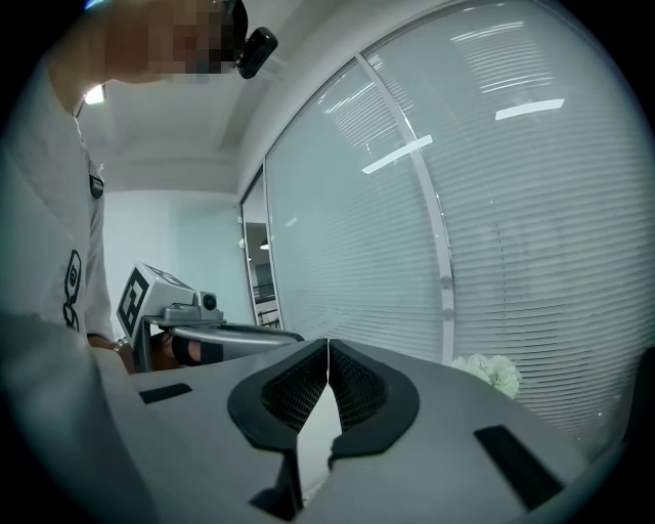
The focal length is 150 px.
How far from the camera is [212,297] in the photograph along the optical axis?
146mm

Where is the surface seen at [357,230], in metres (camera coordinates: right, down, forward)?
(0.119, -0.122, 0.618)

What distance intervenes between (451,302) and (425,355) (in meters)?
0.22

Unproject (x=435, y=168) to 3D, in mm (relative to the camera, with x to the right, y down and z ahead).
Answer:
(343, -296, 394)

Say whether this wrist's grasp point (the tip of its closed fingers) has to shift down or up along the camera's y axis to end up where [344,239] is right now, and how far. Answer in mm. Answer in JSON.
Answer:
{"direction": "up", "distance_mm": 143}

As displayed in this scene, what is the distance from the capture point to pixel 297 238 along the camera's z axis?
91.6cm

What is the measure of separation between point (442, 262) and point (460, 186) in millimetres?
236

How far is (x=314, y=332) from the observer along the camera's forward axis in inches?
32.68

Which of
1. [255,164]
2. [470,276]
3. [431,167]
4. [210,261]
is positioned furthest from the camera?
[210,261]

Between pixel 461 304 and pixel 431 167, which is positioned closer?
pixel 461 304

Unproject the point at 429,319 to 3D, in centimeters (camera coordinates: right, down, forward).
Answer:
(32.8, 19.3, 43.3)

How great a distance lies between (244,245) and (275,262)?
3.535 ft

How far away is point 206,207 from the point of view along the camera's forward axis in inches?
62.58

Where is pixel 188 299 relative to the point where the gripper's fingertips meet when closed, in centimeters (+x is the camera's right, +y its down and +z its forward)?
(-13.2, -1.4, 1.4)

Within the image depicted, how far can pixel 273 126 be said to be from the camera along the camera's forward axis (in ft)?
3.64

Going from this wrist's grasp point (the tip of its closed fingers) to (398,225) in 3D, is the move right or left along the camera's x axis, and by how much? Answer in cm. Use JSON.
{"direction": "right", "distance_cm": 24.9}

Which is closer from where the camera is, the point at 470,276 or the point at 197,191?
the point at 470,276

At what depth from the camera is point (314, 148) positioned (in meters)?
0.79

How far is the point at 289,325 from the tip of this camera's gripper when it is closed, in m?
1.03

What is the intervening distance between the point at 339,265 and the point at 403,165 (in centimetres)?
47.9

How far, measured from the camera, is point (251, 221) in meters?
2.01

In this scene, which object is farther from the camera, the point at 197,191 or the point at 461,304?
the point at 197,191

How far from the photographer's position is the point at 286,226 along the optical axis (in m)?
1.00

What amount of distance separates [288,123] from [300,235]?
0.97 metres

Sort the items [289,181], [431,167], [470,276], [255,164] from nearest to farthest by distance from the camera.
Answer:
[470,276] < [431,167] < [289,181] < [255,164]

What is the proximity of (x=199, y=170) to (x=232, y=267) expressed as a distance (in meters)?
1.42

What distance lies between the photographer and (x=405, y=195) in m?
0.48
